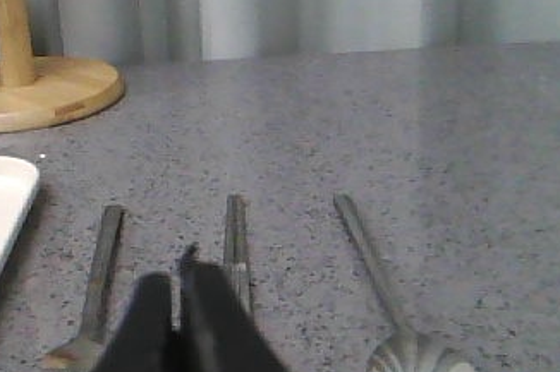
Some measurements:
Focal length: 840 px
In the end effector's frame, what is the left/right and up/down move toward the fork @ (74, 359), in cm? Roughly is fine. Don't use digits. Three centimetres to the left and eleven centimetres down.
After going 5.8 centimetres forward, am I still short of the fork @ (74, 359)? Yes.
